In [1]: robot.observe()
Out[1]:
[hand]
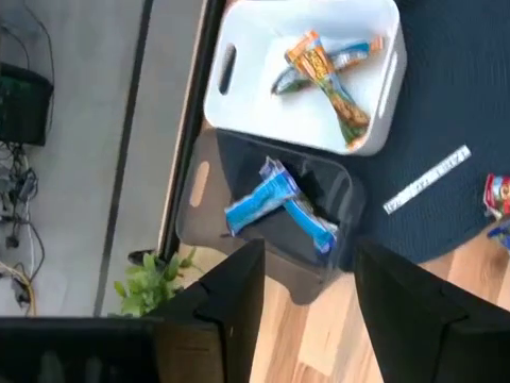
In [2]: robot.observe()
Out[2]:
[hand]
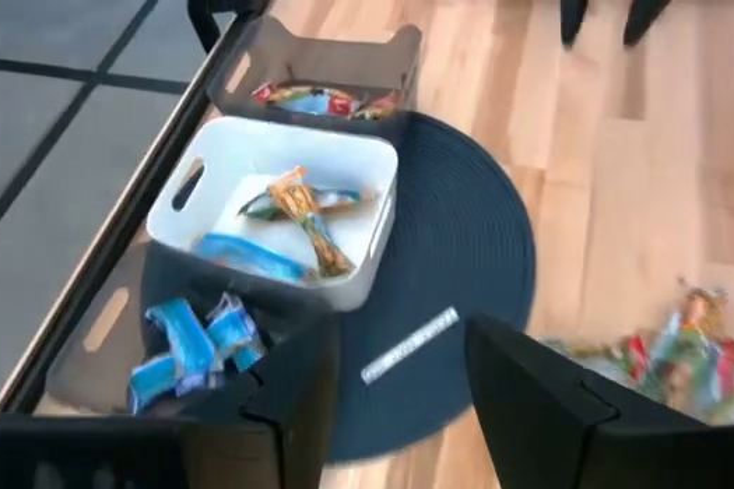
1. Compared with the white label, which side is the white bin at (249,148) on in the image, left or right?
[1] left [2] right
1
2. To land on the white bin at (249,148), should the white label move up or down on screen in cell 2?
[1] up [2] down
1
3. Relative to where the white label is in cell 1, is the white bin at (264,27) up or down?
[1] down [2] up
2
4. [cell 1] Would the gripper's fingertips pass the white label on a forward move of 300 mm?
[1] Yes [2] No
1
